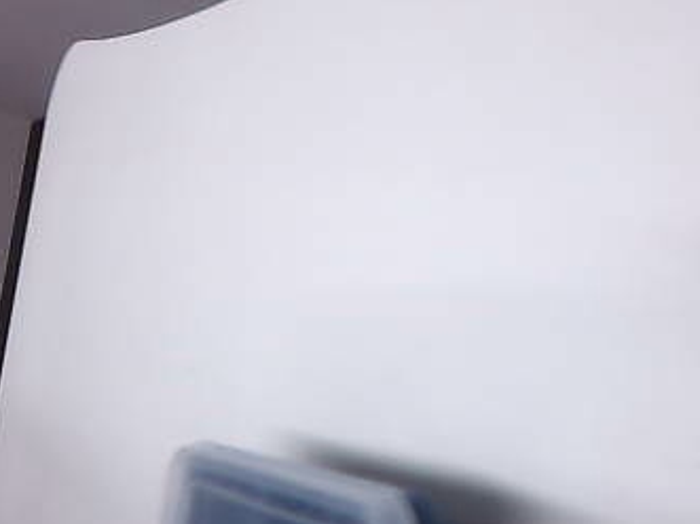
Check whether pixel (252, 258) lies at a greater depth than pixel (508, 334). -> yes
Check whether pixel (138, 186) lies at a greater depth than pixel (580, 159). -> yes
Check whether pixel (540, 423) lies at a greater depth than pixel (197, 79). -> no
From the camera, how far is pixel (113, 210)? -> around 20.0 inches
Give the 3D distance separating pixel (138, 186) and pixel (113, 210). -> around 1.5 inches
